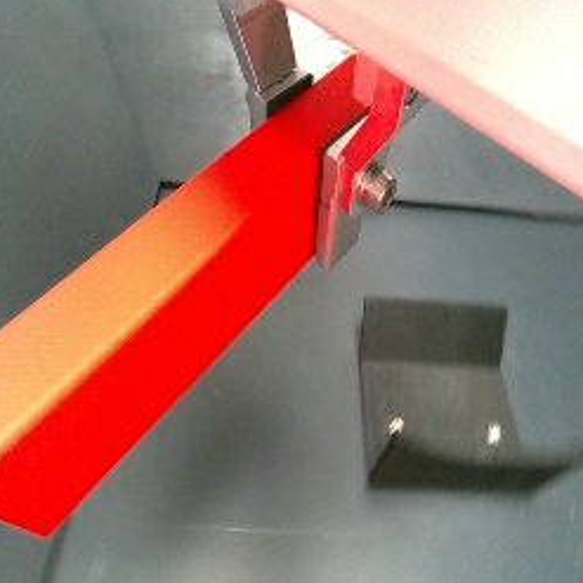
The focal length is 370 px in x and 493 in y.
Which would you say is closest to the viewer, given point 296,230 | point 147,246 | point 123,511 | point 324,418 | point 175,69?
point 147,246

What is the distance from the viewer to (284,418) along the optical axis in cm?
28.9

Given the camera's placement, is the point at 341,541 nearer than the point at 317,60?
Yes

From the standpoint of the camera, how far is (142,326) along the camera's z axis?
104 millimetres

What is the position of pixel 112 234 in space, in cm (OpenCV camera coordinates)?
(-16.0, -3.8, 32.5)

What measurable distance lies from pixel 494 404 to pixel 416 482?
9.1cm

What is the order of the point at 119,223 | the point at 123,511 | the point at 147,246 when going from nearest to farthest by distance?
the point at 147,246, the point at 123,511, the point at 119,223

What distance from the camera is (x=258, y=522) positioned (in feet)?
0.831

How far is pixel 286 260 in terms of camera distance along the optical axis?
145 mm

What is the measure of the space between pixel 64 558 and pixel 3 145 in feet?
0.734

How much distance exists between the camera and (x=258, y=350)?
0.316 meters

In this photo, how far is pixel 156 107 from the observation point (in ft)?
1.256

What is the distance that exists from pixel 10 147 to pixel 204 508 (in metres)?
0.246

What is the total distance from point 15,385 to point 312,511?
0.212m

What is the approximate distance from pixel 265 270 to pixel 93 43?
0.344 meters

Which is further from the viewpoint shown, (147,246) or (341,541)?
(341,541)

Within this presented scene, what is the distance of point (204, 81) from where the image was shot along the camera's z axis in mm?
381

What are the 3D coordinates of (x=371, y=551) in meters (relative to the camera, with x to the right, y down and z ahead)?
(0.054, 0.132, 0.250)

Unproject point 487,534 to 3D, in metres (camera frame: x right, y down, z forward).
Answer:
(0.137, 0.128, 0.260)

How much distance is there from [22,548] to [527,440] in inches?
14.15

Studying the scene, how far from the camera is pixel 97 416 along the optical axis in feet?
0.347

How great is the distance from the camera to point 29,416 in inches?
3.56

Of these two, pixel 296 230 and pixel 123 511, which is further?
pixel 123 511
